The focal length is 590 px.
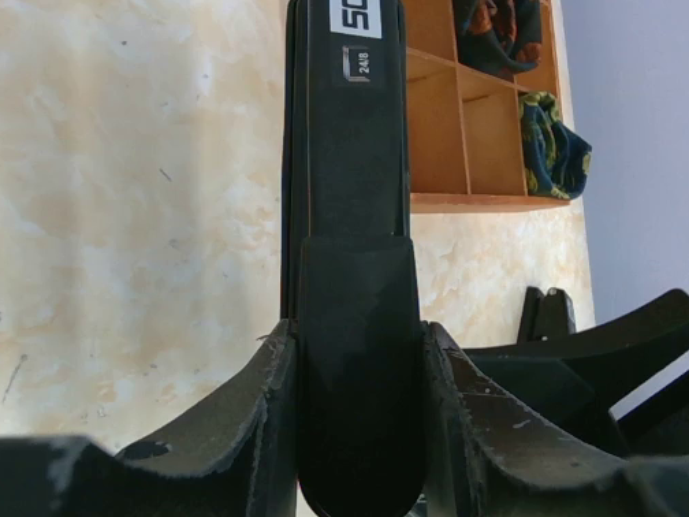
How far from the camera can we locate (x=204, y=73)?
0.29 metres

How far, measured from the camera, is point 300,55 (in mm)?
150

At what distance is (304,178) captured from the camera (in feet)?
0.45

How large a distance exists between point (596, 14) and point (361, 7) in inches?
26.23

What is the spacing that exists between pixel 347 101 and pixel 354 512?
0.09 m

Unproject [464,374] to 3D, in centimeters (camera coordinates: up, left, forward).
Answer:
(-2.1, -2.2, 10.6)

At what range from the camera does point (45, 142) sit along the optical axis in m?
0.23

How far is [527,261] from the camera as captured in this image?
0.54 metres

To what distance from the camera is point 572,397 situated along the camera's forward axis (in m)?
0.20

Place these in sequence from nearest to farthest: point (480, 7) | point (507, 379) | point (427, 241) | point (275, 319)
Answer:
point (507, 379), point (275, 319), point (480, 7), point (427, 241)

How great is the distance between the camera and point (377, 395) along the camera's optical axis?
0.411ft

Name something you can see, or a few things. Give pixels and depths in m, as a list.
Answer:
- stapler (352, 205): 0.136 m

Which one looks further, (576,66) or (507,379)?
(576,66)

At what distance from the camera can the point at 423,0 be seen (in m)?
0.38

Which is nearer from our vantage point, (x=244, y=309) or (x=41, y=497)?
(x=41, y=497)

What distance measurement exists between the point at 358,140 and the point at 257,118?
0.18 meters

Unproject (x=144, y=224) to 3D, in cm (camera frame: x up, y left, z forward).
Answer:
(1.5, 8.7, 26.0)

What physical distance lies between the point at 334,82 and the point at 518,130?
0.33m
